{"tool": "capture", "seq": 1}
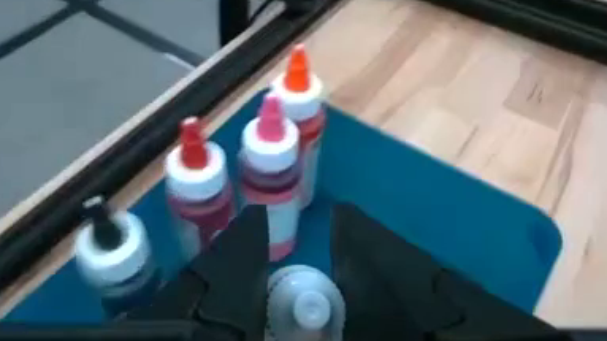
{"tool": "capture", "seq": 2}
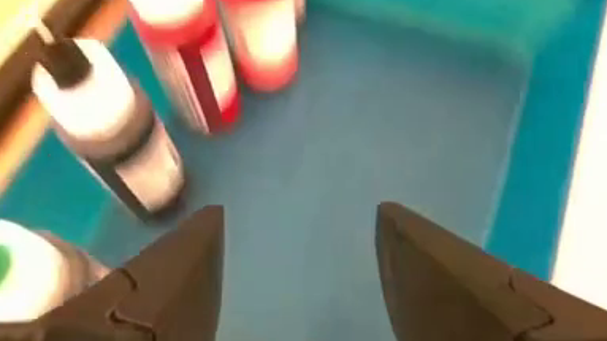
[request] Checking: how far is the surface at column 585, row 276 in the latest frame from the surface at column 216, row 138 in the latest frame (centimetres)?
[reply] 17.8
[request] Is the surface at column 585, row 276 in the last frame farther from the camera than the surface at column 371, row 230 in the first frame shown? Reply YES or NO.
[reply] YES
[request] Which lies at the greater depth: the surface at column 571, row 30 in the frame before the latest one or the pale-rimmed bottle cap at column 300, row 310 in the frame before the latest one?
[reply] surface at column 571, row 30 in the frame before the latest one
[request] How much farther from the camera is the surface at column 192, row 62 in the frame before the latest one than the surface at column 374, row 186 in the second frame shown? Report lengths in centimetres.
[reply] 138.9
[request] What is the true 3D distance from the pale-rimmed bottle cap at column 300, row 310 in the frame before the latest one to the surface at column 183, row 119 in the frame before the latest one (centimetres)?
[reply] 30.8
